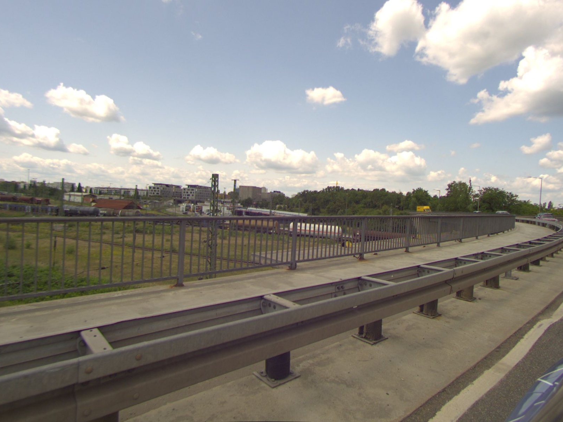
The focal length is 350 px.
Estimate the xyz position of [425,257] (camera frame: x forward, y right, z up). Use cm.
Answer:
(904, 366, -113)

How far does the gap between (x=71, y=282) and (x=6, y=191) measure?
72.0ft

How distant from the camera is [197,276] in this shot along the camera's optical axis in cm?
4090

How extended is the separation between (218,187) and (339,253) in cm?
1869

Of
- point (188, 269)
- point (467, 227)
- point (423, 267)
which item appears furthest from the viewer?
point (188, 269)

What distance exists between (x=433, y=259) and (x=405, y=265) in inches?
55.7

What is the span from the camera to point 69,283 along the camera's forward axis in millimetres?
31017

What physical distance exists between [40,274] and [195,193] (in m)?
20.6

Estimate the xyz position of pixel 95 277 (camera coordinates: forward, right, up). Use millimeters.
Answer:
(32248, -17438, -6025)

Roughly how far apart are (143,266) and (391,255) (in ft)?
138

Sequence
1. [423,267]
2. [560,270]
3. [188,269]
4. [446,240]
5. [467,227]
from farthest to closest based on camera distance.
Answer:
[188,269]
[467,227]
[446,240]
[560,270]
[423,267]

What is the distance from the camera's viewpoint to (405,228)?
387 inches

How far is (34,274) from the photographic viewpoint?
33.3 meters

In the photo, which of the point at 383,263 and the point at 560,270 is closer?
the point at 383,263

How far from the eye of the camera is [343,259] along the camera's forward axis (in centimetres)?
800

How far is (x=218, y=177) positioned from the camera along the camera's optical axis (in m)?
26.2

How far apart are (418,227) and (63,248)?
5826 centimetres

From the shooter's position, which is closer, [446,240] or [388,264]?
[388,264]

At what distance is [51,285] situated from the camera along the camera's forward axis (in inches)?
1208

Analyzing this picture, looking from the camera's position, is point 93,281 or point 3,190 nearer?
point 3,190

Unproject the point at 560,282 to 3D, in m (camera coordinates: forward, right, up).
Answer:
(7.34, 5.66, -1.39)

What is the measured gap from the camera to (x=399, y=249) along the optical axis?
10.2 metres

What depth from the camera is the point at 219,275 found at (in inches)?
1663
